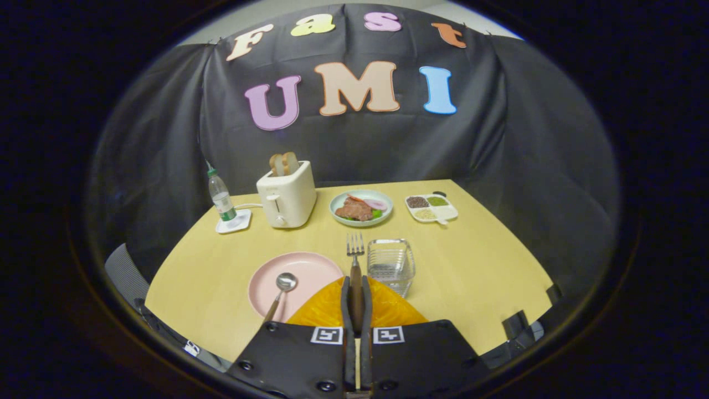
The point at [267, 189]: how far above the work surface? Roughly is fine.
~6 inches
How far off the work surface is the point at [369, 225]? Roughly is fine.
~0 inches
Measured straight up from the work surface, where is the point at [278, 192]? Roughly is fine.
~6 inches
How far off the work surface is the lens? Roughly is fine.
~13 inches
